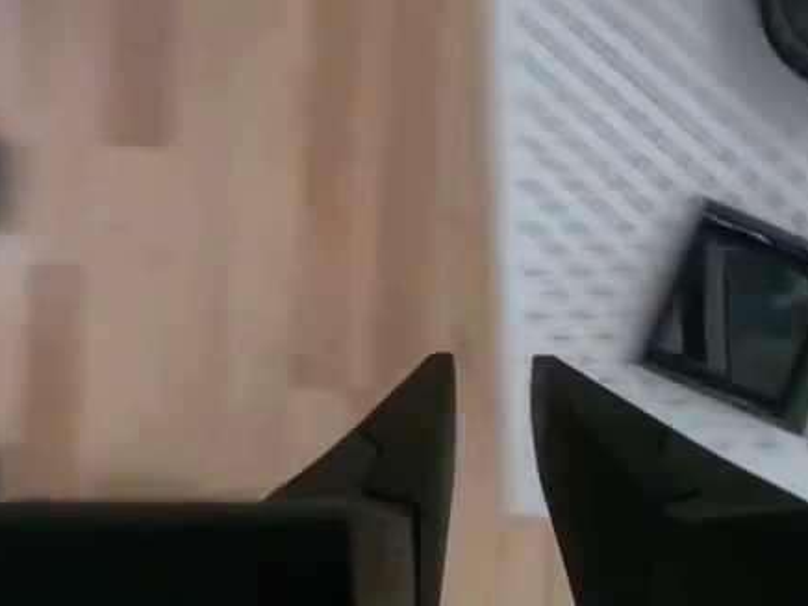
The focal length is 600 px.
Do I correct left or right to get aligned with the small square black dish at pixel column 766, row 290? Reply in plain English.
Answer: In this image, the small square black dish at pixel column 766, row 290 sits on the gripper's right.
How far is it, along the gripper's heading, from the fingertips to the small square black dish at pixel column 766, row 290? Reply in plain English.
Answer: The approach depth from the fingertips to the small square black dish at pixel column 766, row 290 is about 4.0 inches.
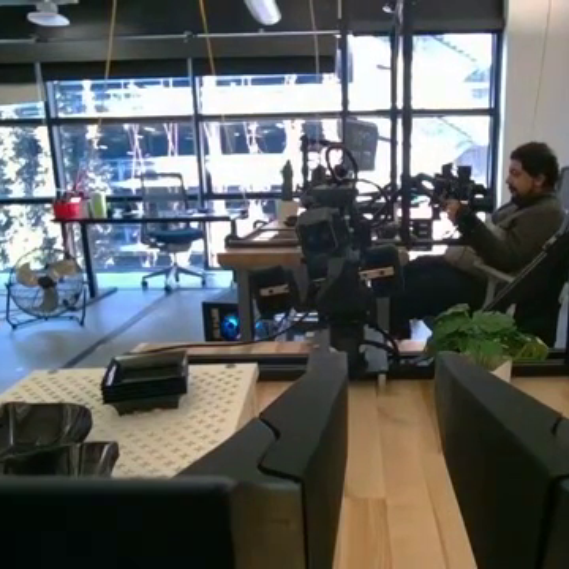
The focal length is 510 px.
Do I correct left or right to get aligned with the dark rounded dish at pixel column 16, row 429? Reply in plain English.
Answer: In this image, the dark rounded dish at pixel column 16, row 429 sits on the gripper's left.
How far is it, along the gripper's heading, from the fingertips to the dark rounded dish at pixel column 16, row 429? Reply in plain English.
Answer: The approach depth from the fingertips to the dark rounded dish at pixel column 16, row 429 is about 7.4 inches.
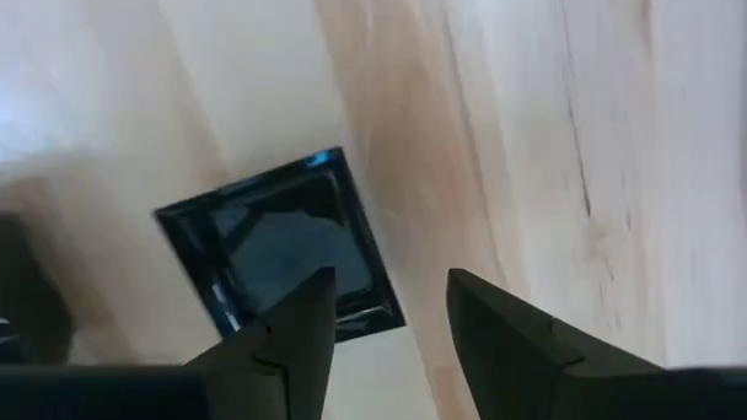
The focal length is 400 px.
Do I correct left or right to get aligned with the small square black dish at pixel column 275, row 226? Reply in plain English.
Answer: In this image, the small square black dish sits on the gripper's left.
How far is it, along the gripper's heading, from the fingertips to the small square black dish? Reply in plain English.
Answer: The approach depth from the fingertips to the small square black dish is about 0.6 inches.
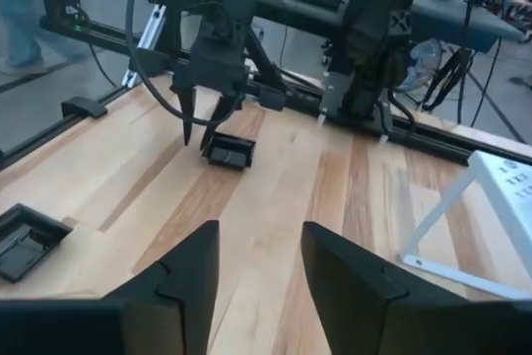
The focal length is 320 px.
Do I correct left or right to get aligned with the small square black dish at pixel column 12, row 243? Reply in plain English.
Answer: In this image, the small square black dish at pixel column 12, row 243 sits on the gripper's left.
How far is it, along the gripper's heading, from the fingertips to the small square black dish at pixel column 12, row 243? Reply in plain English.
Answer: The approach depth from the fingertips to the small square black dish at pixel column 12, row 243 is about 5.4 inches.
